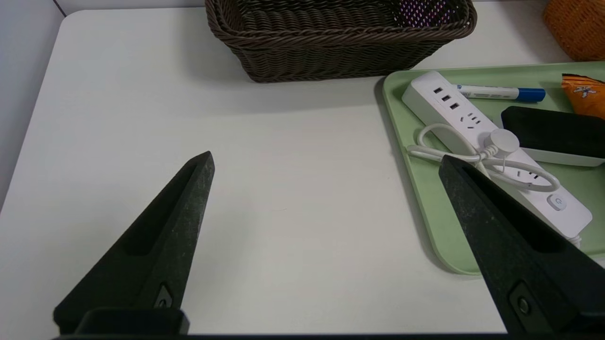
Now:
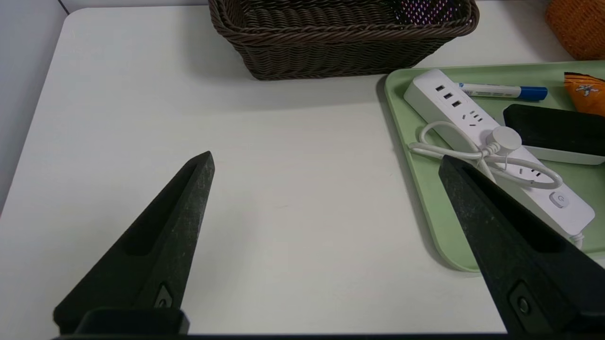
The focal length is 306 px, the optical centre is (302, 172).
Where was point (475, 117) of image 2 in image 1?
[473, 119]
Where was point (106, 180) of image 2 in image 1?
[104, 184]
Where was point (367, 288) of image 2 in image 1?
[365, 292]
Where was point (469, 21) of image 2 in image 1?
[466, 24]
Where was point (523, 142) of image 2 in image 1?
[521, 145]
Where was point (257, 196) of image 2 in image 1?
[255, 199]
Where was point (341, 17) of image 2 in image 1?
[340, 18]
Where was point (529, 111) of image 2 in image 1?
[527, 113]
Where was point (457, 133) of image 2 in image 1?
[455, 136]
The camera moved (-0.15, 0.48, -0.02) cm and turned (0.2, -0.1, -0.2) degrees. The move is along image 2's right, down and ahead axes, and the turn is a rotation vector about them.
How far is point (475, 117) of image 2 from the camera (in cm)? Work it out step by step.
Match in image 1: (473, 119)
Lens distortion: small
With the camera's turn undone = (473, 119) rotated by (-0.2, 0.1, 0.2) degrees = (474, 121)
Shift in y = 121 - 117 = 4 px, too small to triangulate
Estimated depth: about 35.1 cm
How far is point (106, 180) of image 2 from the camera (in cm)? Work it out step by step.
Match in image 1: (104, 184)
Lens distortion: small
With the camera's turn undone = (104, 184) rotated by (-0.2, 0.1, 0.2) degrees = (105, 184)
Shift in y = 184 - 180 = 4 px, too small to triangulate
Estimated depth: about 31.8 cm
